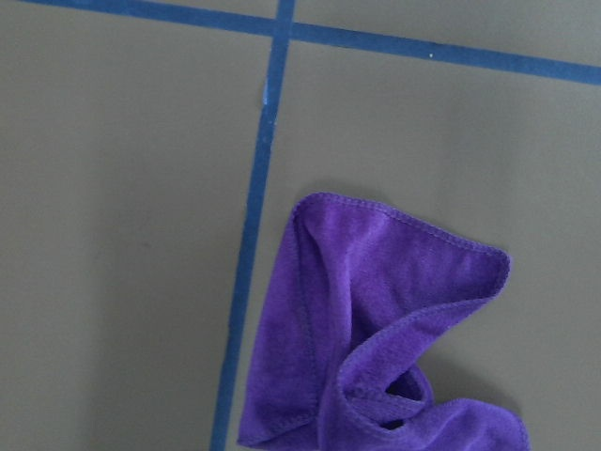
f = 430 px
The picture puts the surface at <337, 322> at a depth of 9.5in.
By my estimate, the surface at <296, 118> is 10.2in from the camera.
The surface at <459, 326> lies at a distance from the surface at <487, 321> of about 0.7in.
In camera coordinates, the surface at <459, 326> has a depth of 10.5in.
